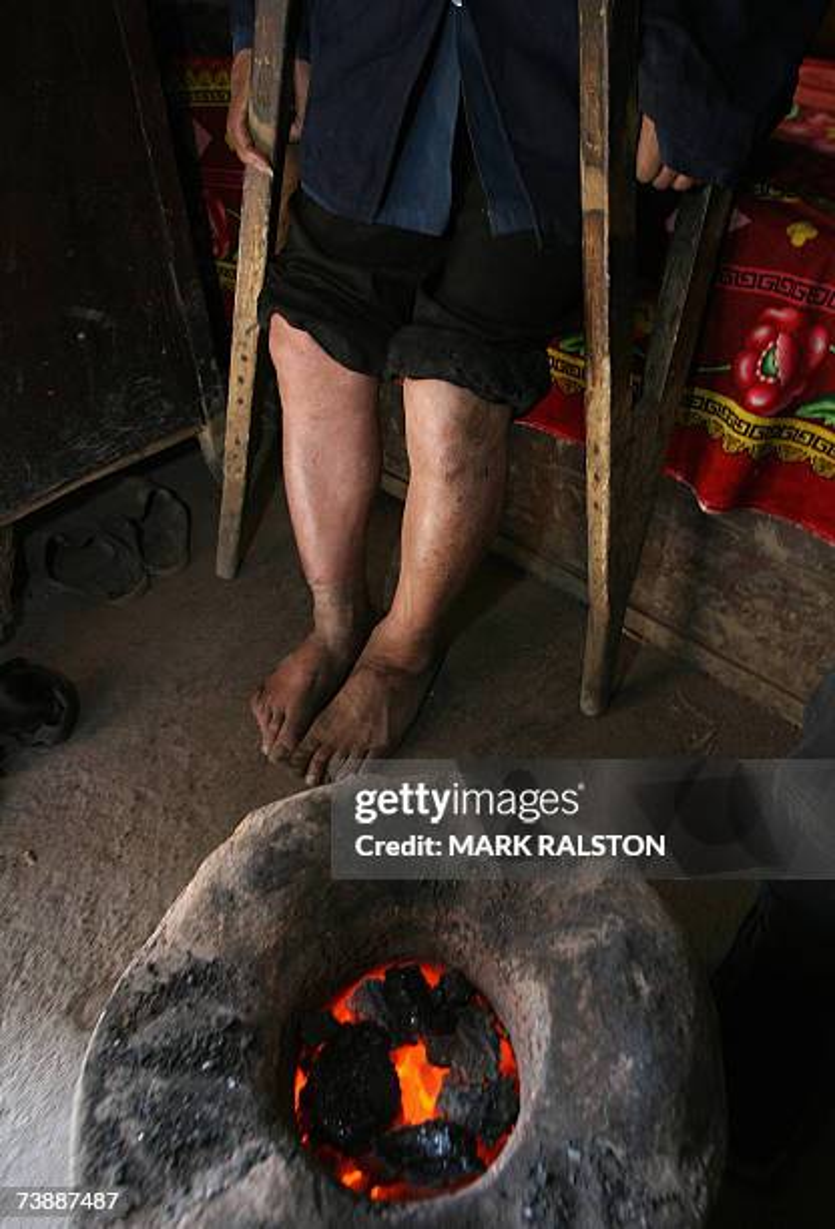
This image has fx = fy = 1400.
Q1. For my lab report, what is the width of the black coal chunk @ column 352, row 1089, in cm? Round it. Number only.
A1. 8

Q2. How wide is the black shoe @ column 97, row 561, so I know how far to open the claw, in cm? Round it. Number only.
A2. 12

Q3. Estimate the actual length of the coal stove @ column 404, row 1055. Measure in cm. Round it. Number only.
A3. 55

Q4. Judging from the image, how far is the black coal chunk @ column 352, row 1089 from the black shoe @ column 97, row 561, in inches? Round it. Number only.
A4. 43

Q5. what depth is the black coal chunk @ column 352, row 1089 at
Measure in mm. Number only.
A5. 1274

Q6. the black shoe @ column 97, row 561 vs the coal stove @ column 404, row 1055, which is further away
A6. black shoe

